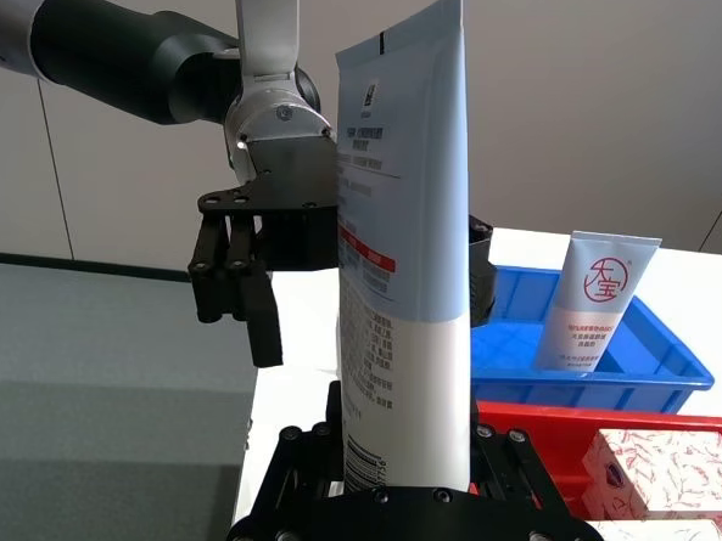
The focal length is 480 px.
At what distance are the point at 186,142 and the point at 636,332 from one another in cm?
125.7

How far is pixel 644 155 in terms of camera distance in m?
1.398

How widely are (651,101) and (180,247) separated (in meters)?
1.479

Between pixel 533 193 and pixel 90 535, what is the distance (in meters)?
1.409

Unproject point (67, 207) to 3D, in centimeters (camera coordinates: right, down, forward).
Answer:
(-90.5, -19.6, 148.6)

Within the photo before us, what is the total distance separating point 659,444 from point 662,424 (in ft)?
0.102

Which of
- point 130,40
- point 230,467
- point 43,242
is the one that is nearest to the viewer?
point 130,40

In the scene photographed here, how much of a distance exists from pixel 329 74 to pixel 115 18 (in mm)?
1004

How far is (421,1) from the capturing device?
1.173 meters

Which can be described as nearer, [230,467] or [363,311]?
[363,311]

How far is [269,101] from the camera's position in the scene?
25.2 centimetres

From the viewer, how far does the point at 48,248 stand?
1.574 m

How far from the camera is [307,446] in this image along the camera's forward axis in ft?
0.491

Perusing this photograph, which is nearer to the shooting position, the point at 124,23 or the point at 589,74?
the point at 124,23

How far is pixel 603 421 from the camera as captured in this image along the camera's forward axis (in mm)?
330

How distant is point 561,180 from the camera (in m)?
1.451

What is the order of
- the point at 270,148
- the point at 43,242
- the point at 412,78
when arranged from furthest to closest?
1. the point at 43,242
2. the point at 270,148
3. the point at 412,78

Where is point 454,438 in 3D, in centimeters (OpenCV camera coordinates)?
(2.6, 4.7, 13.2)

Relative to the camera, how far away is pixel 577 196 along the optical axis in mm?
1483

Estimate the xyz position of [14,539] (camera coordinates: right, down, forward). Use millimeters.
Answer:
(-653, 507, 909)

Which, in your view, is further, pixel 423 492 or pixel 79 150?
pixel 79 150

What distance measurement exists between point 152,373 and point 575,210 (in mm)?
1337

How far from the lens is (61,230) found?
1.535m
